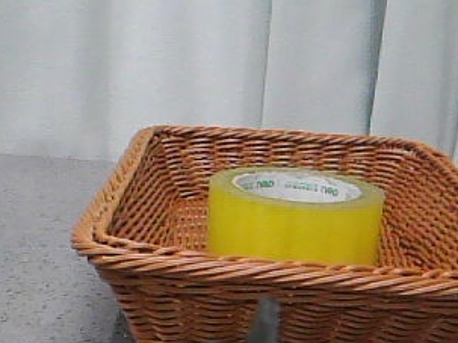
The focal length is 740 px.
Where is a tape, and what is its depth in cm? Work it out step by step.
Location: (269, 212)
Edge pixels: (208, 207), (380, 221)
Apparent size = sqrt((380 - 208)**2 + (221 - 207)**2) = 173 px
Actual size ~ 10.4 cm
Distance from the camera = focal length * actual size / apparent size = 740 * 10.4 / 173 = 44.5 cm
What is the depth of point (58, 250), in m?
0.51
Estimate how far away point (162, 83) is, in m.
0.77
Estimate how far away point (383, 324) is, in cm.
33.3
